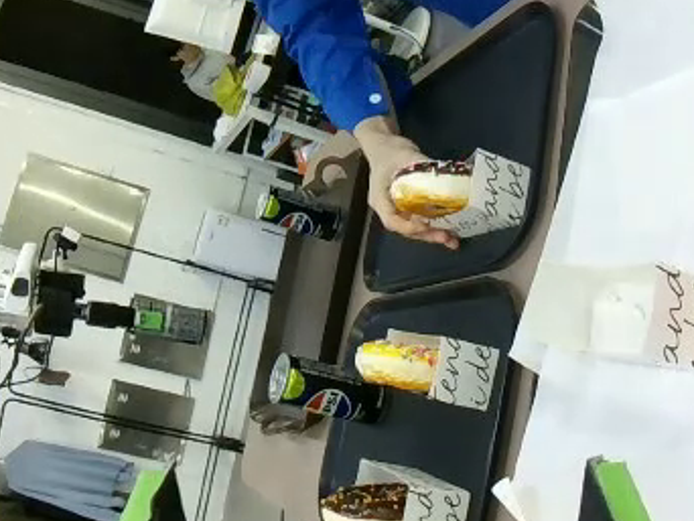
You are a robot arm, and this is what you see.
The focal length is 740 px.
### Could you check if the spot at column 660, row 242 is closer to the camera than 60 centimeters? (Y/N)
Y

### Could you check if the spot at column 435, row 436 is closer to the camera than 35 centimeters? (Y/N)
N

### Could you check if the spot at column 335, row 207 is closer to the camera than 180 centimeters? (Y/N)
Y

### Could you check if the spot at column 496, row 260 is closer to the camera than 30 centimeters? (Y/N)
N

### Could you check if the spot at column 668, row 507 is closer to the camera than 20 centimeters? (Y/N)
N

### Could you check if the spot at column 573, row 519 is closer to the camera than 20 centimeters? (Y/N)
N

